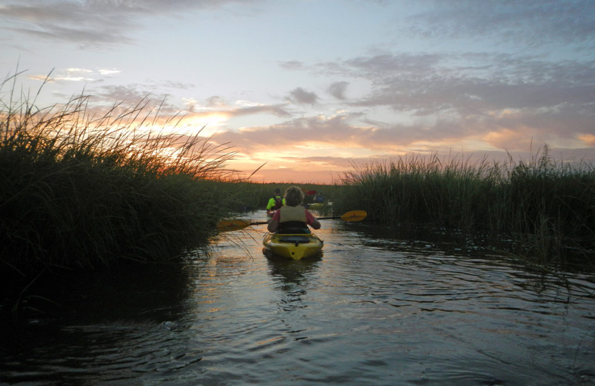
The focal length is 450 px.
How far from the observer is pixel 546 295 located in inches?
224

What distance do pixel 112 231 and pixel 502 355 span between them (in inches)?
196

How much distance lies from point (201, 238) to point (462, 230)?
8.47m

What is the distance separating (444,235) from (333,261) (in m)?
5.05

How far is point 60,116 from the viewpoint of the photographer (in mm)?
6086

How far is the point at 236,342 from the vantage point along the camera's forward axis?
3.88 meters

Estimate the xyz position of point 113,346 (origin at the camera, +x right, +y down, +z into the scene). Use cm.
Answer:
(-150, 126, 371)

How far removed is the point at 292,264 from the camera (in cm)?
783

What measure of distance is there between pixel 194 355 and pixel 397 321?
81.2 inches

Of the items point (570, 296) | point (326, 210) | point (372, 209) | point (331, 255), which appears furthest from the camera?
point (326, 210)

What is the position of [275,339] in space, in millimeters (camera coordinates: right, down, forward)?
(-191, 1282, 3979)

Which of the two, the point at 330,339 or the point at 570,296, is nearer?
the point at 330,339

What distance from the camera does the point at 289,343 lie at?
153 inches

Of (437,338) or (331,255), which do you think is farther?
(331,255)

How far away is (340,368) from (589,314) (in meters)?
3.15

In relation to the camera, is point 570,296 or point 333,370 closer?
point 333,370

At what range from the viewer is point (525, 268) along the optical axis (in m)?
7.64

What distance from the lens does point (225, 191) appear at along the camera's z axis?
8102mm

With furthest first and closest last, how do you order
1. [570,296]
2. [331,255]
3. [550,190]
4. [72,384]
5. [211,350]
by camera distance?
1. [550,190]
2. [331,255]
3. [570,296]
4. [211,350]
5. [72,384]

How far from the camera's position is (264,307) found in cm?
502

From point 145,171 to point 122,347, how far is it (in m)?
3.64

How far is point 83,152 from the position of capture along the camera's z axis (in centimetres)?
605

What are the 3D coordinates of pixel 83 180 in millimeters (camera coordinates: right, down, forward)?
(-2718, -155, 5770)
